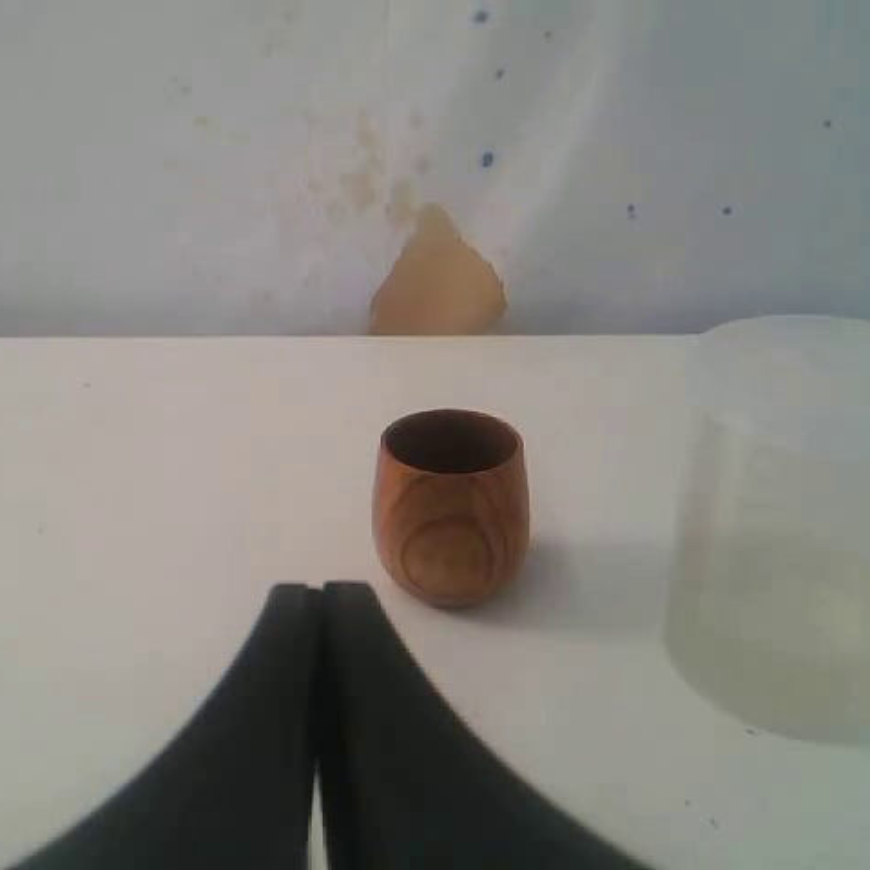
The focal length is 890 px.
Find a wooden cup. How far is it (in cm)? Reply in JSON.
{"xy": [452, 504], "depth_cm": 39.7}
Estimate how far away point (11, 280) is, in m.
0.81
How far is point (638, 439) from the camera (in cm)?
57.9
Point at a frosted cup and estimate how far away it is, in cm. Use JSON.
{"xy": [787, 528], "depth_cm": 32.0}
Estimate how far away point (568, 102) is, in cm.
69.1
